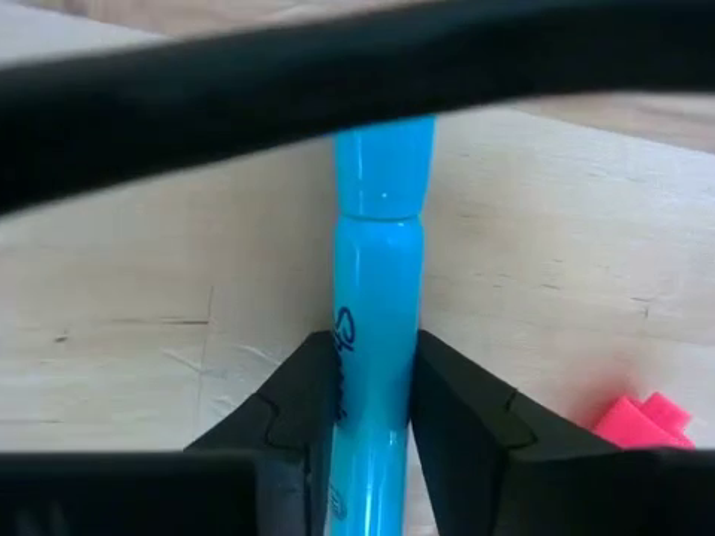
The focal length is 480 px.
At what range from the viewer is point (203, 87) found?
0.081 meters

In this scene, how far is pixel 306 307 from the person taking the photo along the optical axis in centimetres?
9.3

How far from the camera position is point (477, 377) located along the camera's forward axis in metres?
0.082

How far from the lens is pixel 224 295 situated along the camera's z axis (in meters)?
0.090

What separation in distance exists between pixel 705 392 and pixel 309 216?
0.310 ft

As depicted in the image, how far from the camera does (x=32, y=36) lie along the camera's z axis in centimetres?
7.2

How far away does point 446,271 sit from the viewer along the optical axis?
9.5 cm

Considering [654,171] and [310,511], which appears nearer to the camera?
[310,511]

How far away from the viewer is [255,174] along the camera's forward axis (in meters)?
0.082

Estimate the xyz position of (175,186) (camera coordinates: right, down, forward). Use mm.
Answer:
(-32, -14, 83)

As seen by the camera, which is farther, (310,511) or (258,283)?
(258,283)

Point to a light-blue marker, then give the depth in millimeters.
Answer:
(380,224), 80 millimeters

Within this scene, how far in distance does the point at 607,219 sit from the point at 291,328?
0.064 meters

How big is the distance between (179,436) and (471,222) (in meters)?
0.074

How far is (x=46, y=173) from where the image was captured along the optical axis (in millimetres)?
79

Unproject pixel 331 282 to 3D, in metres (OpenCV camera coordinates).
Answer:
(-0.005, 0.003, 0.092)

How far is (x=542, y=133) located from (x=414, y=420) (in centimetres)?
5.8
